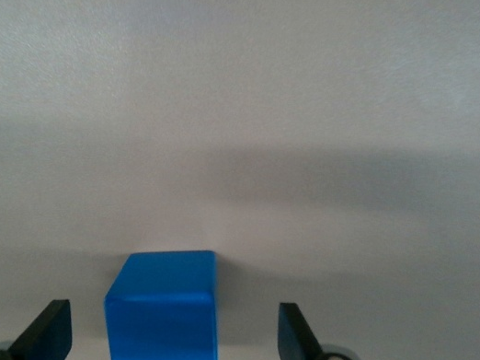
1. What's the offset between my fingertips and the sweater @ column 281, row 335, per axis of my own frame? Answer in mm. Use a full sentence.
I'd need a view that shows the sweater, and this one doesn't.
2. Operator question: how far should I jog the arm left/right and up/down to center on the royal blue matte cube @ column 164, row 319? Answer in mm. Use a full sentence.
For a straight-on approach to the royal blue matte cube @ column 164, row 319, shift the end effector 6 millimetres to the left and 1 millimetre down.
